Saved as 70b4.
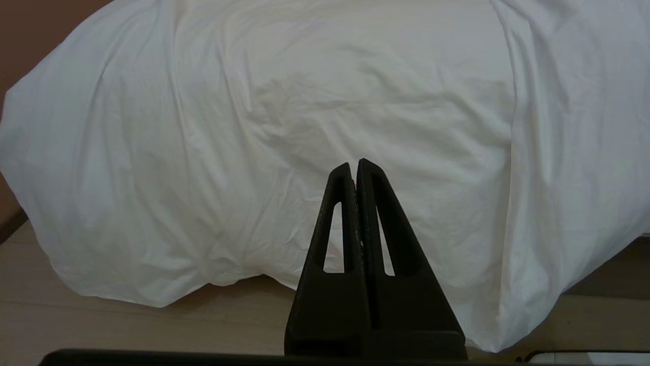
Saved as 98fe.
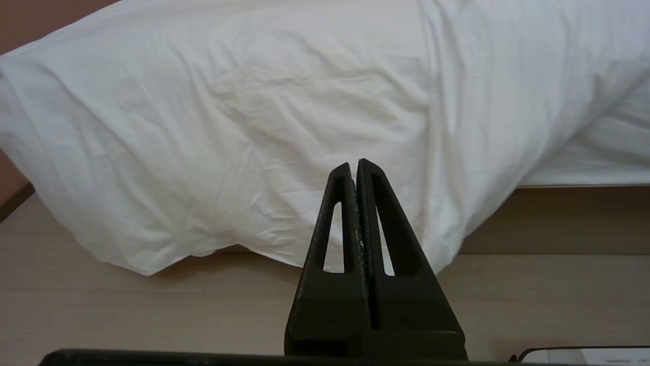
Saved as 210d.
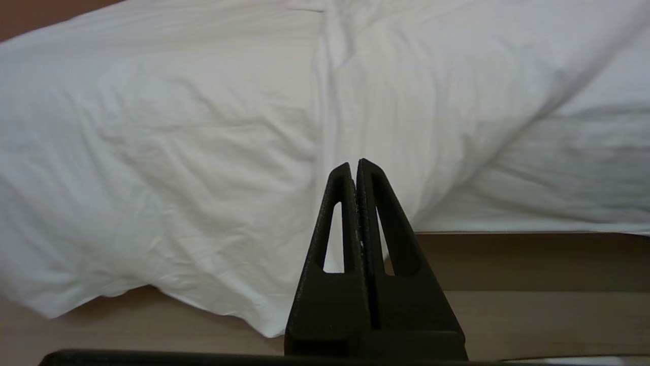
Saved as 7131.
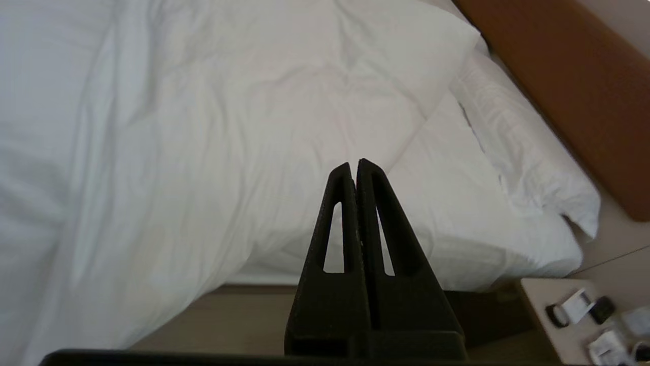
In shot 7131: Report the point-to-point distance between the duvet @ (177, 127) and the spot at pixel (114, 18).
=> The straight-line distance between the duvet @ (177, 127) and the spot at pixel (114, 18) is 186 mm.
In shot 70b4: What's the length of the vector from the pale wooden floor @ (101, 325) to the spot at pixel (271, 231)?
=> The estimated distance from the spot at pixel (271, 231) to the pale wooden floor @ (101, 325) is 619 mm.
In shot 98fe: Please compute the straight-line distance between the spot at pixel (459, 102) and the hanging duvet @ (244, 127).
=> The 3D distance between the spot at pixel (459, 102) and the hanging duvet @ (244, 127) comes to 333 mm.
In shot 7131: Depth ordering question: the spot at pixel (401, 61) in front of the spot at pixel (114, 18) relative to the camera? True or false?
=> False
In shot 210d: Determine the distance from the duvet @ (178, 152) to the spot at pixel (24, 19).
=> From the duvet @ (178, 152) to the spot at pixel (24, 19) it is 1615 mm.
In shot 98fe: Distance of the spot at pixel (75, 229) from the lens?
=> The range from the camera to the spot at pixel (75, 229) is 688 mm.
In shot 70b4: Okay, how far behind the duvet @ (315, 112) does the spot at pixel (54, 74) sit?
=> From the viewpoint, the spot at pixel (54, 74) is farther than the duvet @ (315, 112) by approximately 92 mm.
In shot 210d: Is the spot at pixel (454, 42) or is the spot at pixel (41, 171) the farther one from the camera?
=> Looking at the spot at pixel (454, 42) and the spot at pixel (41, 171), the one further back is the spot at pixel (41, 171).
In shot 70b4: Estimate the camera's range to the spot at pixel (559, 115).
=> The spot at pixel (559, 115) has a depth from the camera of 356 mm.
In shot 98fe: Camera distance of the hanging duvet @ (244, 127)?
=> The scene depth at the hanging duvet @ (244, 127) is 549 mm.
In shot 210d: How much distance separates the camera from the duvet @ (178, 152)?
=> In camera coordinates, the duvet @ (178, 152) has a depth of 503 mm.
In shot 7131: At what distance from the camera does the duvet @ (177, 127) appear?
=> The duvet @ (177, 127) is at a depth of 369 mm.
